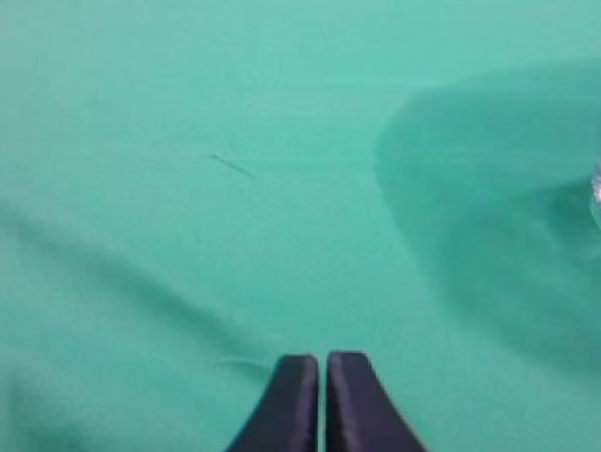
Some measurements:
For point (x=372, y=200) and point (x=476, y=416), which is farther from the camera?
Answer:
point (x=372, y=200)
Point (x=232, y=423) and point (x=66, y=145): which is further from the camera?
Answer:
point (x=66, y=145)
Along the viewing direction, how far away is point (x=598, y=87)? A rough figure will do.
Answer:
16 inches
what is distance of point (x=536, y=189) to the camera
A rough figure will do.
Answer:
14 inches
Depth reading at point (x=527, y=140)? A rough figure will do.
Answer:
15 inches
